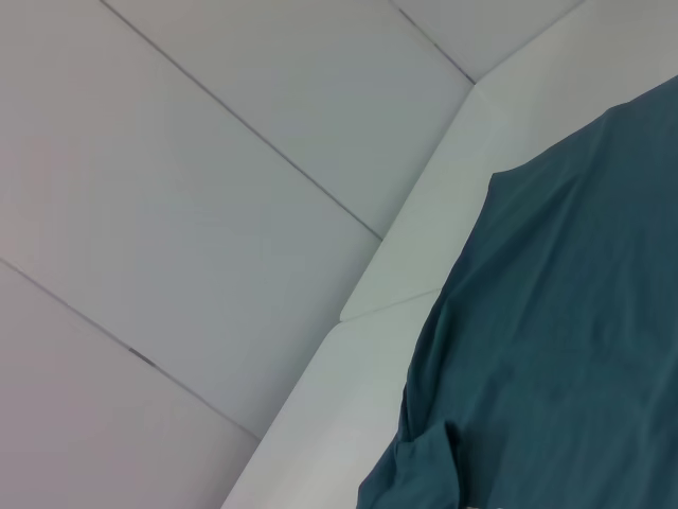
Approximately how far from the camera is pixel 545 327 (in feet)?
1.754

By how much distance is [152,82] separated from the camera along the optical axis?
3.239 feet

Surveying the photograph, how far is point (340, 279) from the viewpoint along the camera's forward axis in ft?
3.574

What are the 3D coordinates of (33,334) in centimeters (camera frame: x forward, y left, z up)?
(87.2, 41.8, -10.2)

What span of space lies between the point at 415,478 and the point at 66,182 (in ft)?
2.158

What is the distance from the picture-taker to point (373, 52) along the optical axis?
116.3 cm

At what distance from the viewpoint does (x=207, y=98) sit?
3.373 ft

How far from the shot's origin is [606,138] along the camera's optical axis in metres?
0.633

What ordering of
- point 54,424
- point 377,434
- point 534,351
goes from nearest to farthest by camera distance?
point 534,351 < point 377,434 < point 54,424

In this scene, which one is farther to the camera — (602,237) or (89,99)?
(89,99)

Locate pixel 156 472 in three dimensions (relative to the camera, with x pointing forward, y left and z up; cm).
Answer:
(91.4, 26.6, -30.2)

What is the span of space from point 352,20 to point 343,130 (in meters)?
0.201

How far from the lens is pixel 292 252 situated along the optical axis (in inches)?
41.65

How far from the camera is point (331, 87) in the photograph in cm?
112.1

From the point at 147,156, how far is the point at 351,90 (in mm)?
378

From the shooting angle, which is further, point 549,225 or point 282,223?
point 282,223

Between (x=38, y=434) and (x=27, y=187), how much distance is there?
335 millimetres

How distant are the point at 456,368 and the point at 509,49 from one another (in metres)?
0.735

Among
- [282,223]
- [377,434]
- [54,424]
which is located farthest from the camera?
[282,223]

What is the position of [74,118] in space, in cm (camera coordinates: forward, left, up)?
(93.3, 38.8, 20.2)

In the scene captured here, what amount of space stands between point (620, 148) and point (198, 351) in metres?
0.644

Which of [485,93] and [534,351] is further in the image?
[485,93]

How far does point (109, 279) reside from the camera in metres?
0.925
